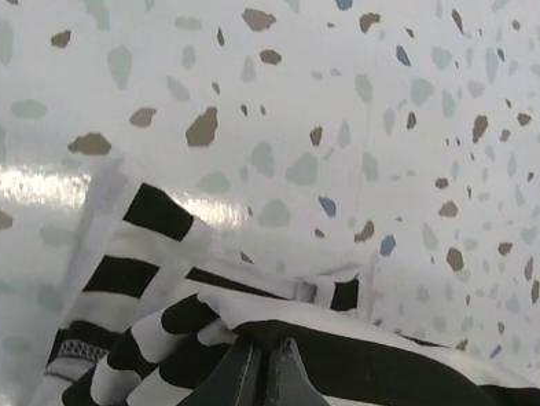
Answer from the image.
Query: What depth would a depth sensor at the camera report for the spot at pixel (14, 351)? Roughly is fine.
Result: Around 0.24 metres
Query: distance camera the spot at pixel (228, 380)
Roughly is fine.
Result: Around 0.10 metres
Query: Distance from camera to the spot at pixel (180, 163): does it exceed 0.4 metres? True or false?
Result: False
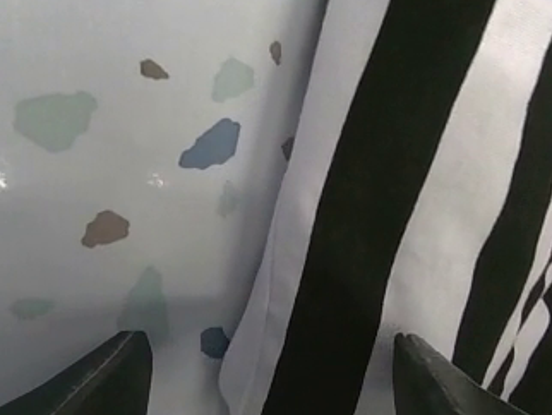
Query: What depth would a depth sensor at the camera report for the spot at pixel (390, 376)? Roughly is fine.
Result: Around 0.16 metres
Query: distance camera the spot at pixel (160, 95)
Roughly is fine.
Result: Around 0.14 metres
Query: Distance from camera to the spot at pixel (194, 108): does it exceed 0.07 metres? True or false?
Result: True
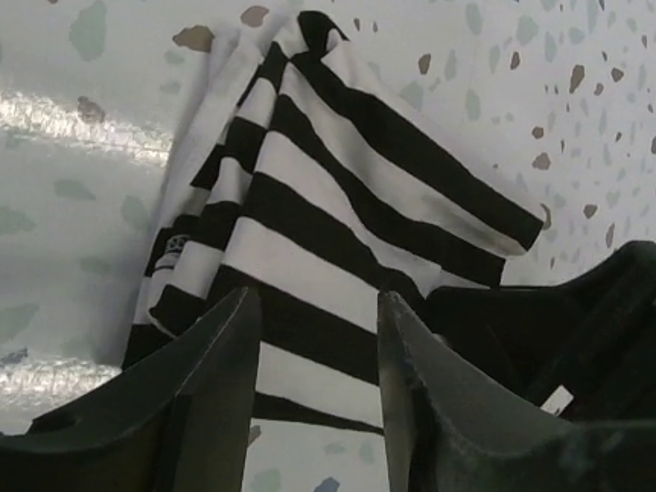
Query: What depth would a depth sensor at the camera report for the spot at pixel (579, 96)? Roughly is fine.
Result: Around 0.41 metres
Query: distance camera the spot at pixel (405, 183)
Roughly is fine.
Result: Around 0.27 metres
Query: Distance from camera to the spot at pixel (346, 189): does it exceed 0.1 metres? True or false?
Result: True
